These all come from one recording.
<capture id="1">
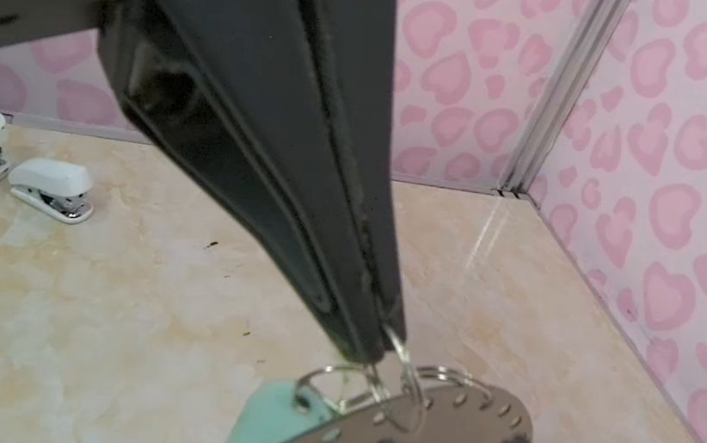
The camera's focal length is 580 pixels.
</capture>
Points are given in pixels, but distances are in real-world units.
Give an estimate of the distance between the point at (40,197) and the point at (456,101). 496 mm
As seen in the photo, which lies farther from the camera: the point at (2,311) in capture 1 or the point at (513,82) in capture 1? the point at (513,82) in capture 1
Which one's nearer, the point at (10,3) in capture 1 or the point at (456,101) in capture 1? the point at (10,3) in capture 1
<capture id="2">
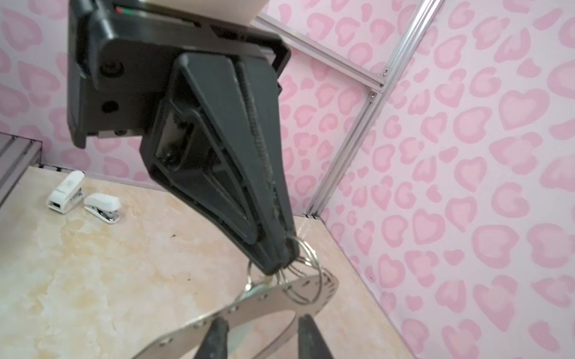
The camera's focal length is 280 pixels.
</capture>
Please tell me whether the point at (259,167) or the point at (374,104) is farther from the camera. the point at (374,104)
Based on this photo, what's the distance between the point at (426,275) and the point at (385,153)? 286 mm
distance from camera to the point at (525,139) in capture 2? 532 mm
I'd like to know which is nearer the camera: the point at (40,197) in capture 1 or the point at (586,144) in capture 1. the point at (40,197) in capture 1
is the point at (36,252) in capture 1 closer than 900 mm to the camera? yep
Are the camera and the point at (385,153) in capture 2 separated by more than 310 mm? yep
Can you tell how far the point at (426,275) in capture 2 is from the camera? 623 mm
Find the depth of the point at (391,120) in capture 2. 763 mm
